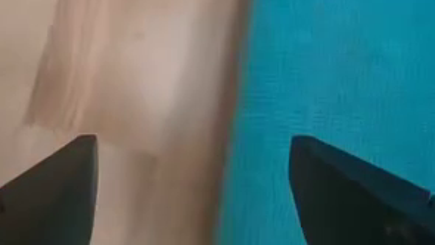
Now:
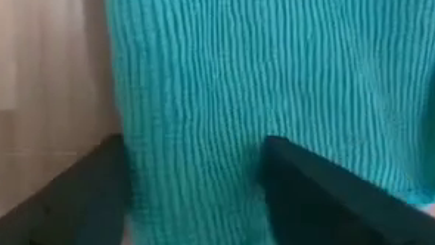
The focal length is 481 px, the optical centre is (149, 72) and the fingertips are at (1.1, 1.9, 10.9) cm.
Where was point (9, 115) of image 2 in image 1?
[154, 158]
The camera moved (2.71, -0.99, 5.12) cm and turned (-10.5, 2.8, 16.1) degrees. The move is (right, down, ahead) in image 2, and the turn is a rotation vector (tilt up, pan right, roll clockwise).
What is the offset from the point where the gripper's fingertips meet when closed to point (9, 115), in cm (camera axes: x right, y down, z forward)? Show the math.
In image 1: (154, 158)
Lens distortion: small
With the camera's turn undone = (154, 158) rotated by (10.5, -2.8, -16.1) degrees = (142, 69)
Disparity in x = 142 − 9 = 133 px
Pixels from centre = 142 − 149 = -7 px
Depth = (focal length × move right − pixels from centre × move ahead) ÷ disparity = (481 × 2.71 − (-7) × 5.12) ÷ 133 = (1303.51 − (-35.84)) ÷ 133 = 1339.35 ÷ 133 = 10.1 cm
Right of the camera = (x − centre x) × depth ÷ focal length = (9 − 149) × 10.1 ÷ 481 = -2.9 cm
Down from the camera = (y − centre y) × depth ÷ focal length = (115 − 72) × 10.1 ÷ 481 = 0.9 cm
From the fingertips = (right, down, depth) − fingertips = (-2.9, 0.9, 10.1) − (1.1, 1.9, 10.9) = (-4.0, -1.0, -0.8) cm
Between the fingers? maybe
